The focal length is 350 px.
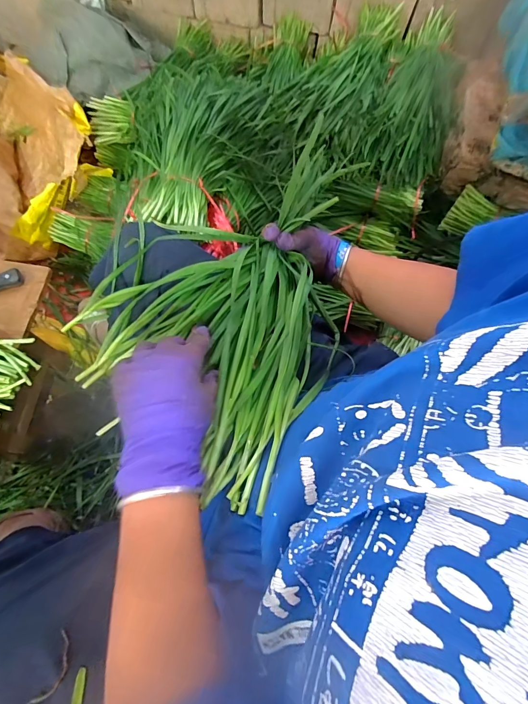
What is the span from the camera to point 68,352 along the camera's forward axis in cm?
86.3

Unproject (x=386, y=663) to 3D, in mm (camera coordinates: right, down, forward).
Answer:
(48, 122, 146)

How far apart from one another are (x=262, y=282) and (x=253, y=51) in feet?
3.198

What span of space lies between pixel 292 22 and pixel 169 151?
2.156ft

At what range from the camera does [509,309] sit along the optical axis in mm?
208

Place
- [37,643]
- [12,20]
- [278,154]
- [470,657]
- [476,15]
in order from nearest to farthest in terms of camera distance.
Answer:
1. [470,657]
2. [37,643]
3. [278,154]
4. [476,15]
5. [12,20]

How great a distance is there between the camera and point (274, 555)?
0.251 meters

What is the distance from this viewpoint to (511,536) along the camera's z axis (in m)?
0.147

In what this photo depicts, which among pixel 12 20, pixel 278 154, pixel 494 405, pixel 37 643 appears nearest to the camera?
pixel 494 405

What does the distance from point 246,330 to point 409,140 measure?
70.8 cm

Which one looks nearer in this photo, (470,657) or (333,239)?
(470,657)

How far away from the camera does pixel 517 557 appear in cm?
14.1

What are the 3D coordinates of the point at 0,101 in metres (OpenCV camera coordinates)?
(-0.876, -0.834, 1.101)

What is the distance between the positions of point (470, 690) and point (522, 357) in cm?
13.6

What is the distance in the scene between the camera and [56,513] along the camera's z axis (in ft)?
2.302

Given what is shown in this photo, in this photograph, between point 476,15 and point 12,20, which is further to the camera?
point 12,20

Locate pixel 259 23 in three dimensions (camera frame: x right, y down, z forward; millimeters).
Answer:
(-15, -964, 995)

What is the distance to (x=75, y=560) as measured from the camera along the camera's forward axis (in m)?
0.388

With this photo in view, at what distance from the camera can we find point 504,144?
2.354ft

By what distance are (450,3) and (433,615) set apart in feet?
3.860

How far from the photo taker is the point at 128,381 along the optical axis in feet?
0.995

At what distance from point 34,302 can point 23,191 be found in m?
0.591
